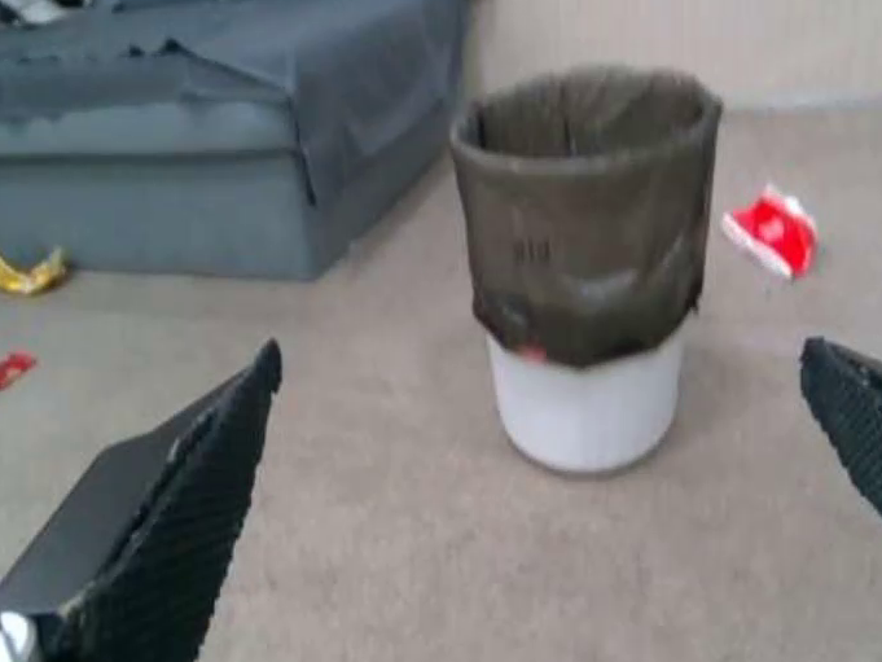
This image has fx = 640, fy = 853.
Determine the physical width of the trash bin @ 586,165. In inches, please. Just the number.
9.1
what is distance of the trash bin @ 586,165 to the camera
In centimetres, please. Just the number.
54.2
